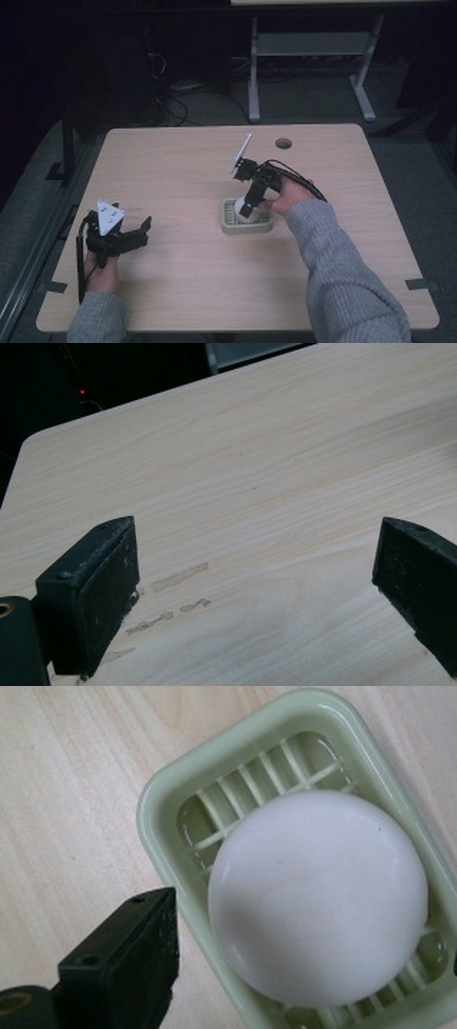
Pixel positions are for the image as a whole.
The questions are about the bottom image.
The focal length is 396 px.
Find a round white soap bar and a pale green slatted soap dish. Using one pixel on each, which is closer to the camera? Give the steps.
Round white soap bar: pixel (316, 897), depth ≈ 11.1 cm
Pale green slatted soap dish: pixel (167, 801), depth ≈ 13.6 cm
Comparison: 11.1 < 13.6
Closer to the camera: round white soap bar
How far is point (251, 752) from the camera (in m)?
0.14
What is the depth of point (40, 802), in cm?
16.9
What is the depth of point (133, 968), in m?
0.07
